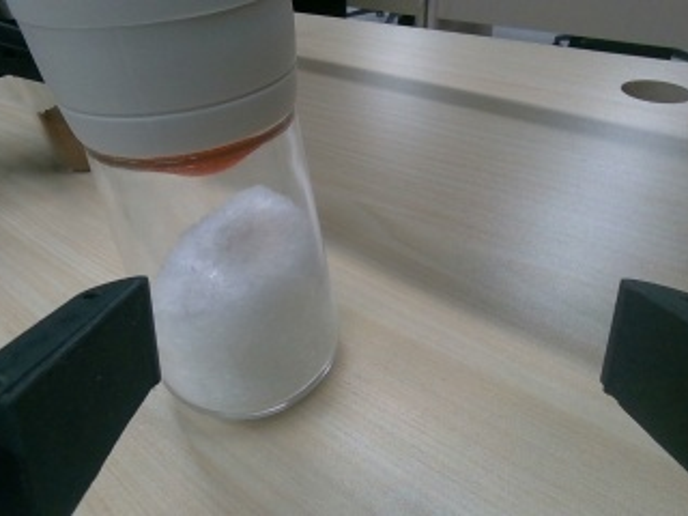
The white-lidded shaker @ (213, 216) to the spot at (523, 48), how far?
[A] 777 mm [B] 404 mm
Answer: B
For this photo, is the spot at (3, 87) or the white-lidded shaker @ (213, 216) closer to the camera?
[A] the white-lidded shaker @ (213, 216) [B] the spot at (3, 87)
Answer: A
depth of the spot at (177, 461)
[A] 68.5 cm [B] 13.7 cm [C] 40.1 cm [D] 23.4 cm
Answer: B
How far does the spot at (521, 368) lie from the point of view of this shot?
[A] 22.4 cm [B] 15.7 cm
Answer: B
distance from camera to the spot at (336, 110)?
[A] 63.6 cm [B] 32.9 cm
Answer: B
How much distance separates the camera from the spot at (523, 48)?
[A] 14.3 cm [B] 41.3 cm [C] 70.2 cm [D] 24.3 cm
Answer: B
